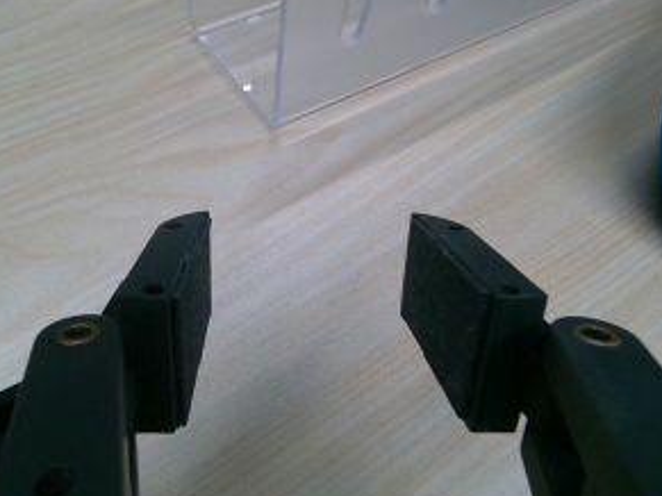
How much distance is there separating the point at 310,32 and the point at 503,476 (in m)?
0.138

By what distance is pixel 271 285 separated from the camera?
0.489 ft

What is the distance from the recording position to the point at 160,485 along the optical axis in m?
0.115

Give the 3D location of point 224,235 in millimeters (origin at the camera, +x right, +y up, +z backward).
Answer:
(-35, 4, -156)

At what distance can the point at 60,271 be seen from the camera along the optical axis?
0.141m

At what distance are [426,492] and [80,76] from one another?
0.619 feet

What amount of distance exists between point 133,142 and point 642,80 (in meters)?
0.215

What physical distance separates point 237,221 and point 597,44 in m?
0.191

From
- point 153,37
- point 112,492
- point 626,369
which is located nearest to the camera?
point 112,492

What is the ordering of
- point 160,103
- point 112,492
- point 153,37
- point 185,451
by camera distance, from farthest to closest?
point 153,37
point 160,103
point 185,451
point 112,492

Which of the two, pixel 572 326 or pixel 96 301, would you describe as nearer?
pixel 572 326

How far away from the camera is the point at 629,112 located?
0.216 meters

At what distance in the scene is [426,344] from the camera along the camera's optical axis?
0.103 metres

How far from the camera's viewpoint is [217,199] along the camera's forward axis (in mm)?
163

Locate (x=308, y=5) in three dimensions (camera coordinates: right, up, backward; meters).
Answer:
(-0.007, 0.072, -0.147)

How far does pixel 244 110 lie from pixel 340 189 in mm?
51

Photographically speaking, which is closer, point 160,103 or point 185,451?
point 185,451

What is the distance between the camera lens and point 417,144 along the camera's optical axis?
19.0cm

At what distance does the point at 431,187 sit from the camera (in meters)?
0.179

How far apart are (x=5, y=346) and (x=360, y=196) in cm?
11.8

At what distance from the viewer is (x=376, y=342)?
144 mm

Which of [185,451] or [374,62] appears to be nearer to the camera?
[185,451]

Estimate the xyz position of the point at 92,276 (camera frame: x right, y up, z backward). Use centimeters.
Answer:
(-7.2, -0.9, -14.1)
